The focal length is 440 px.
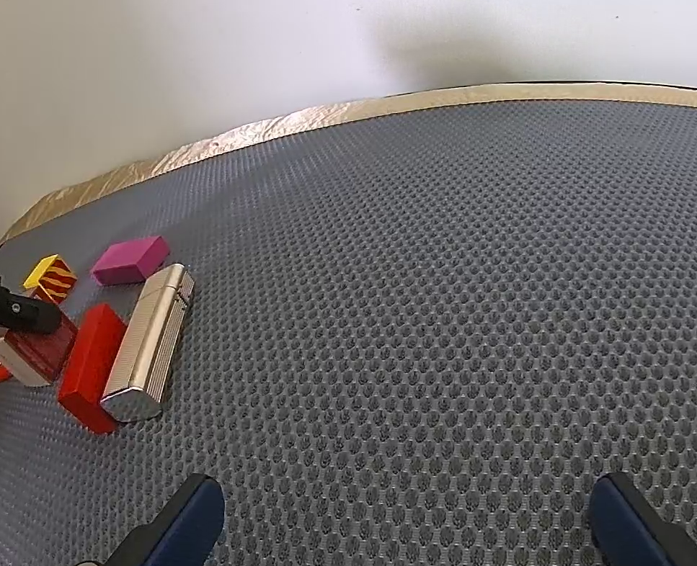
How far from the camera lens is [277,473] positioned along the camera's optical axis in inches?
6.15

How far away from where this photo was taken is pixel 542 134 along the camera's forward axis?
29.0 cm

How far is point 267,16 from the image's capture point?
392mm

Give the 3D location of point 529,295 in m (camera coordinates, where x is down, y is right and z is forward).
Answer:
(0.004, 0.079, 0.183)

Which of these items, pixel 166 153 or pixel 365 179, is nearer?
pixel 365 179

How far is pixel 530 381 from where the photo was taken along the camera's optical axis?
151mm

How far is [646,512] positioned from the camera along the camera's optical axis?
0.237 feet

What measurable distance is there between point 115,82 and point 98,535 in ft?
1.70

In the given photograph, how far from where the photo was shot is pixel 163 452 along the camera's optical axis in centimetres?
17.9

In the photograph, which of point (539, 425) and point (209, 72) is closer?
point (539, 425)

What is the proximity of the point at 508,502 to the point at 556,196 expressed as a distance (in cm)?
17.5

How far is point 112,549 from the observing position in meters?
0.15

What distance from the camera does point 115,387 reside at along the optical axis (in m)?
0.19

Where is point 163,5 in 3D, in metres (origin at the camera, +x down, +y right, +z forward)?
(-0.314, -0.211, 0.390)

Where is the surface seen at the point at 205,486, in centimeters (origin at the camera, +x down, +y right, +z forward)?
(5.1, -3.9, 10.2)

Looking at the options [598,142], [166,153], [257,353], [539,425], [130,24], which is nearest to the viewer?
[539,425]

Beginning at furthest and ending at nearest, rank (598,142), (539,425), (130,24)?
(130,24)
(598,142)
(539,425)

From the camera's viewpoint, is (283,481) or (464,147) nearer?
(283,481)

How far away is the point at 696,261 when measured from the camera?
0.17m

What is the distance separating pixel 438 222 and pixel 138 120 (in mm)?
457

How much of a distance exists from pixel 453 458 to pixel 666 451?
7.6 centimetres

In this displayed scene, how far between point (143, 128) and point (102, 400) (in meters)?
0.44

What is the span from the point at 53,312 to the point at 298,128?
0.922ft
